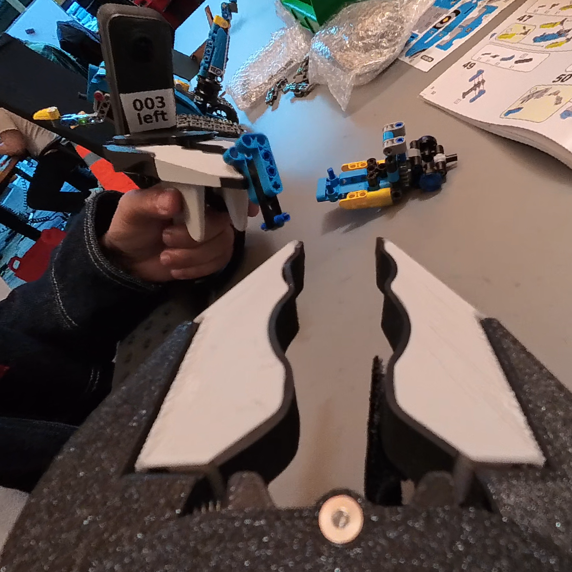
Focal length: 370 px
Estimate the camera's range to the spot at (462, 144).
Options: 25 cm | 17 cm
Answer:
25 cm
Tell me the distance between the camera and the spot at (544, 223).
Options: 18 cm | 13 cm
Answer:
18 cm
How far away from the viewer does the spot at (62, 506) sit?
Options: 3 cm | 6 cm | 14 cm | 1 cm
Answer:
6 cm
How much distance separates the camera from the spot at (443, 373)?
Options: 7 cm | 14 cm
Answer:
7 cm
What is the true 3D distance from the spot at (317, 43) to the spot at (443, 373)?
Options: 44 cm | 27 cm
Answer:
44 cm
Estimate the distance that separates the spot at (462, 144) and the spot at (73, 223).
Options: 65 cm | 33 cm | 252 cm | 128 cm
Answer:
33 cm
